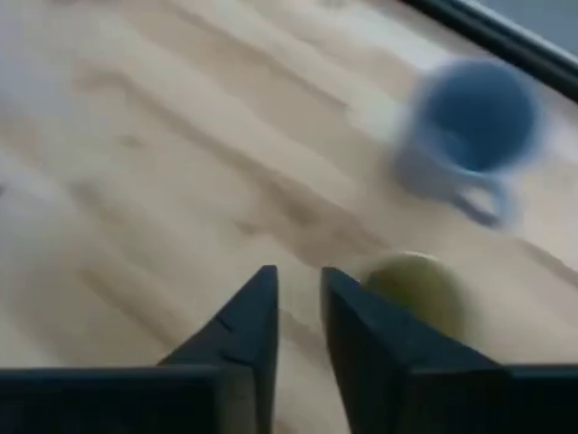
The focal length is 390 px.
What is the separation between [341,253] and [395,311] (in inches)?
10.86

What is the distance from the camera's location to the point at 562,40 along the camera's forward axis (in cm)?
38.5

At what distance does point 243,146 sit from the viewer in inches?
14.72

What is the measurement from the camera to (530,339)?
0.336 metres

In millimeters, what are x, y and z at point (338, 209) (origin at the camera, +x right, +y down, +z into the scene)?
(45, -7, 360)

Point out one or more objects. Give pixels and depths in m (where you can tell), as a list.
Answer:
- olive cup [417,291]
- lavender mug [479,121]: 0.328 m

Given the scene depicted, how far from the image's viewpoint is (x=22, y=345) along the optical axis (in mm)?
338

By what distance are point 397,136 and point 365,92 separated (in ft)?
0.179

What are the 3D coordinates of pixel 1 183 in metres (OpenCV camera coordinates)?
(-0.282, -0.033, 0.370)

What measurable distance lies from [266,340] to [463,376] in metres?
0.037

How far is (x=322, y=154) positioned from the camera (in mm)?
371

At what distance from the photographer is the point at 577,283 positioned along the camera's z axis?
1.133 ft

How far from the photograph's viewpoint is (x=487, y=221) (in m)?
0.347

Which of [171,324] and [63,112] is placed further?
[63,112]

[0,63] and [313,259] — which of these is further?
[0,63]

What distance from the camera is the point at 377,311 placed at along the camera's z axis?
3.06 inches

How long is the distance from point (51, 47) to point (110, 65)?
0.235ft
